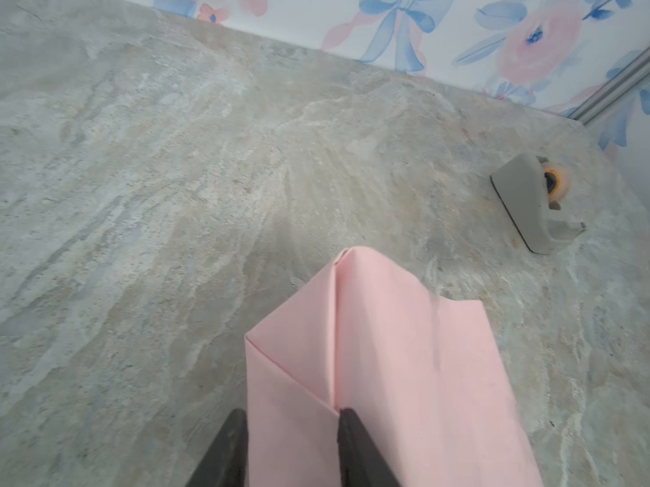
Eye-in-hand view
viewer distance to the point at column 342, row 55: 0.487 m.
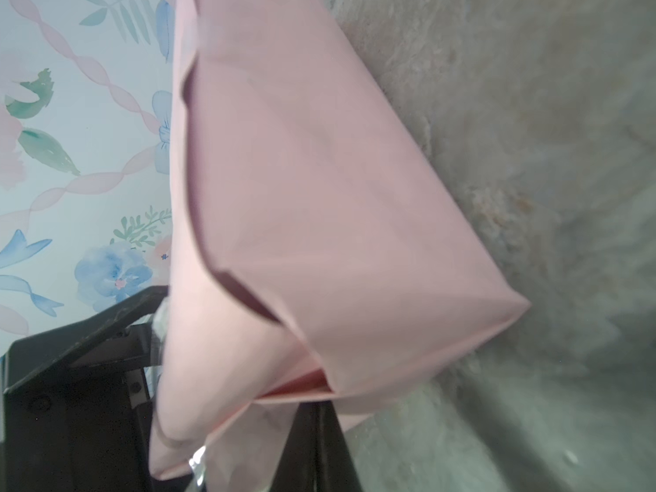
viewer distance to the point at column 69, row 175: 0.503 m.
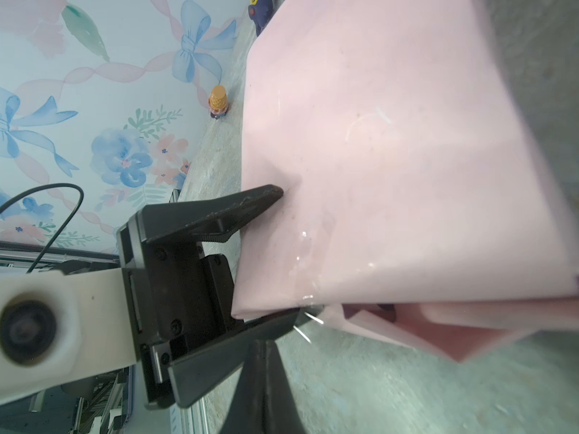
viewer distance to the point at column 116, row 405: 0.644 m.
